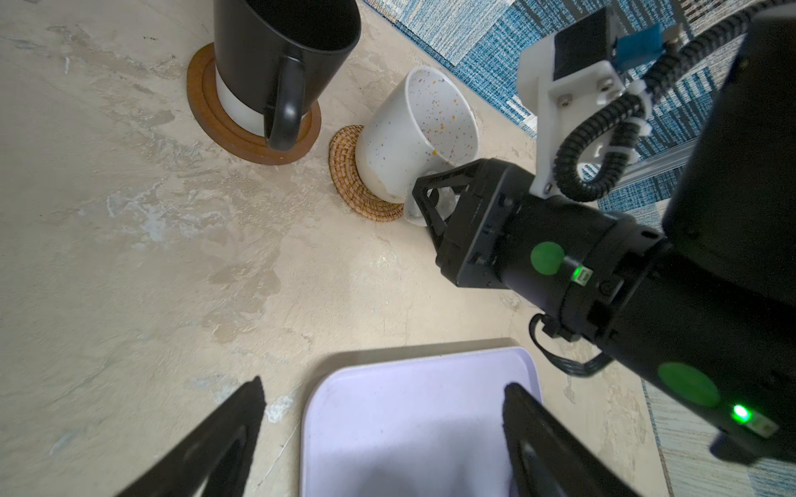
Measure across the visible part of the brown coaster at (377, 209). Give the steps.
True size ≈ 9.8 cm
Edges: (337, 132), (382, 221)
Size in the image = √((382 − 337)² + (221 − 132)²) = 100 px
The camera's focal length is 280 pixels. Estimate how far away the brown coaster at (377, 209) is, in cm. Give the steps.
Depth = focal length × true size ÷ size in the image = 280 × 9.8 ÷ 100 = 27.4 cm
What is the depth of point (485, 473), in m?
0.28
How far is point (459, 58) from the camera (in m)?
0.49
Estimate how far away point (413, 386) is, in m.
0.26
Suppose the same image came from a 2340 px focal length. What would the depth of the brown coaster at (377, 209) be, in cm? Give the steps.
Depth = focal length × true size ÷ size in the image = 2340 × 9.8 ÷ 100 = 229.3 cm
